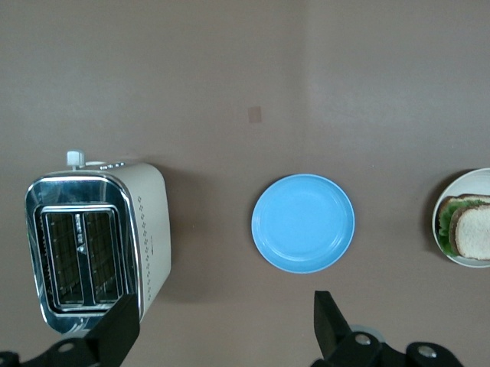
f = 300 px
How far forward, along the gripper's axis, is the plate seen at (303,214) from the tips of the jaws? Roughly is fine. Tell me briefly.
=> 16 inches ahead.
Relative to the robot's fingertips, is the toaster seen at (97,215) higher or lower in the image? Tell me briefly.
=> The toaster seen at (97,215) is higher in the image.
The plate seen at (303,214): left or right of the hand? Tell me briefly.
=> Confirmed: right.
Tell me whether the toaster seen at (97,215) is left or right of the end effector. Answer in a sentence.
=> Pretty sure it's left.
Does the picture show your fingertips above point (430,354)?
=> Yes.
